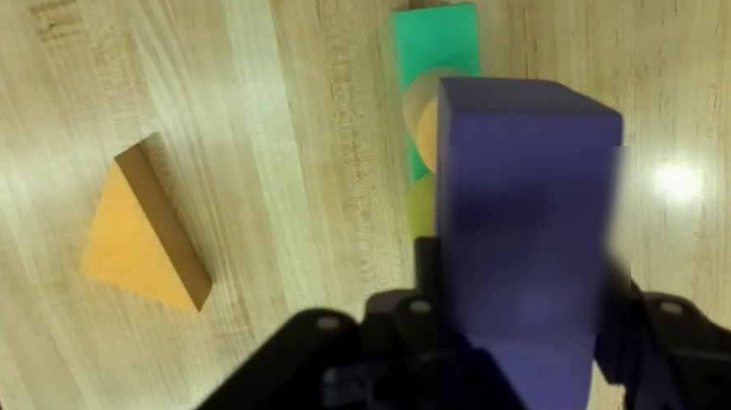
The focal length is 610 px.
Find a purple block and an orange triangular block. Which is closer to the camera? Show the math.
Purple block: pixel (529, 136), depth ≈ 13.6 cm
Orange triangular block: pixel (140, 256), depth ≈ 35.2 cm
Comparison: 13.6 < 35.2
Answer: purple block
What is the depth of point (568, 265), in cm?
14.3
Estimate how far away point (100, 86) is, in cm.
35.8
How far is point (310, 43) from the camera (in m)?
0.359
